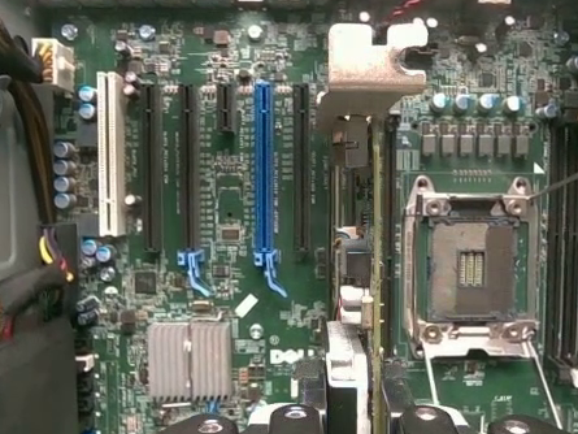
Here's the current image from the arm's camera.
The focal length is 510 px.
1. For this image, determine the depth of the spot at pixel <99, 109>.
268 mm
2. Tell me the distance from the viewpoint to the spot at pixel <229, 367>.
283 mm
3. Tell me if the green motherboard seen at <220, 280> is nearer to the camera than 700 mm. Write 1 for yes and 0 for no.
1
